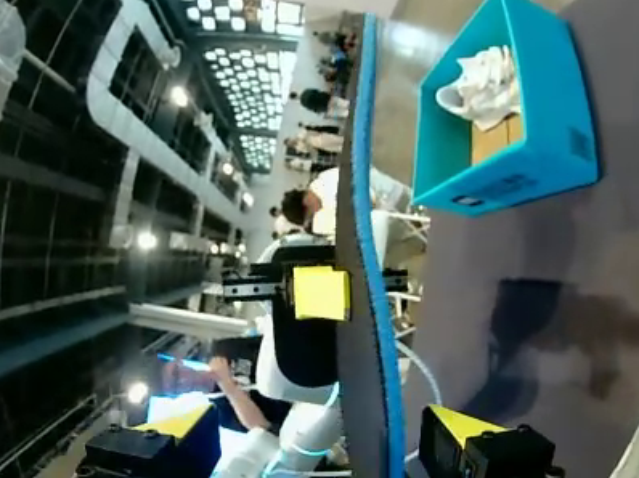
1. is the spot at pixel (x=447, y=279) more distant from the lens than the spot at pixel (x=333, y=465)
a. Yes
b. No
b.
2. Guess how far the spot at pixel (x=476, y=300) is from the lens.
a. 61.1 centimeters
b. 107.1 centimeters
a.
3. Which is farther out, the spot at pixel (x=328, y=356) or the spot at pixel (x=408, y=388)?
a. the spot at pixel (x=408, y=388)
b. the spot at pixel (x=328, y=356)
a.
4. i need the depth for the spot at pixel (x=240, y=58)
a. 688.1 centimeters
b. 3666.6 centimeters
c. 2099.2 centimeters
d. 1201.9 centimeters
a.
